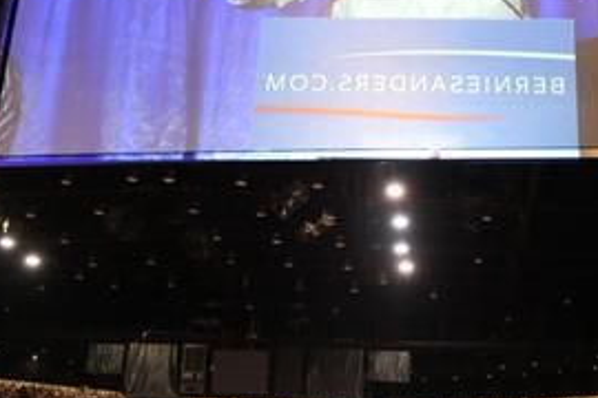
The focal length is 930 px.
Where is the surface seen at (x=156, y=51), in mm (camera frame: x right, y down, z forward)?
(-1347, -1400, 9145)

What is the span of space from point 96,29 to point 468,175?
7.66 metres

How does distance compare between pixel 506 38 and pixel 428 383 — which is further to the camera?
pixel 428 383

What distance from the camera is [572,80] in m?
8.29

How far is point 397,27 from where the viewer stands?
8.65 metres

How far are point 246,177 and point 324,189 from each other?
1963mm

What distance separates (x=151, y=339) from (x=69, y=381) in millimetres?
8822

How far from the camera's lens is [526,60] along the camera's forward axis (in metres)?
8.36

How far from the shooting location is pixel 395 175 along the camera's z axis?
1420 cm

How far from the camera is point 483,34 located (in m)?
8.47

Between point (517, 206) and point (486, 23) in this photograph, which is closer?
point (486, 23)

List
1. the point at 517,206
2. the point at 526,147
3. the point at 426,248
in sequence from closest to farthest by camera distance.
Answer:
the point at 526,147, the point at 517,206, the point at 426,248

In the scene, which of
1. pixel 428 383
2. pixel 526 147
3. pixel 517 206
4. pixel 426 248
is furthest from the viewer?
pixel 428 383

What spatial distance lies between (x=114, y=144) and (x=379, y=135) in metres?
2.48

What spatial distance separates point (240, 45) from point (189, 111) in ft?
2.62

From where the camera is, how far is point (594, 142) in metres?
8.10

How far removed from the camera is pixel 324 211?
702 inches

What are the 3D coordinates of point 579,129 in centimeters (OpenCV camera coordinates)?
(249, -62, 813)

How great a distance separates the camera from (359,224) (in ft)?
62.2

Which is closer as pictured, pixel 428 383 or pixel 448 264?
pixel 448 264

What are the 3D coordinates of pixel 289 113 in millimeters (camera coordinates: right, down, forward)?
(-81, -768, 8519)

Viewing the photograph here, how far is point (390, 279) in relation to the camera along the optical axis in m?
24.3

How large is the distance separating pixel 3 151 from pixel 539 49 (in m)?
5.04
